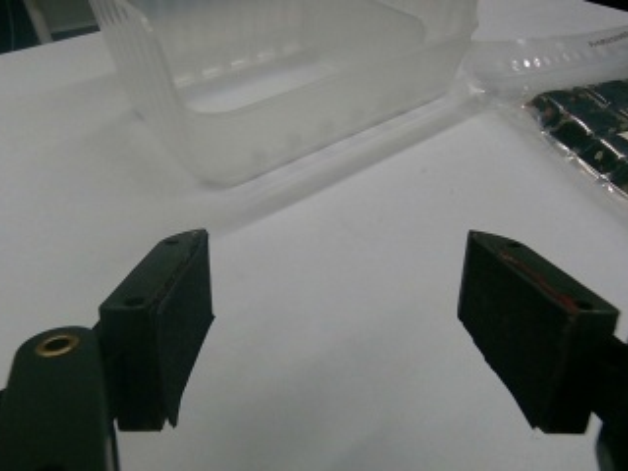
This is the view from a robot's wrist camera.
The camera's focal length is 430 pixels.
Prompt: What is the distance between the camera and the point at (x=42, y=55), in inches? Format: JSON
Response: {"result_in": 14.1}

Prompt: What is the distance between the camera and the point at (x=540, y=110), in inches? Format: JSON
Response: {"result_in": 12.3}

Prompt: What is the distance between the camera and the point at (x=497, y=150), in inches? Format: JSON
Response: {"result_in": 11.2}

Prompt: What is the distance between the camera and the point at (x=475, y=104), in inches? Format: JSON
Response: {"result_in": 12.7}

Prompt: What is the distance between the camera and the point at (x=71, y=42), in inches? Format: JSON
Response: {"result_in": 14.9}

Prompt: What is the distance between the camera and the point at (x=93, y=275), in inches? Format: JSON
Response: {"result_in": 7.9}

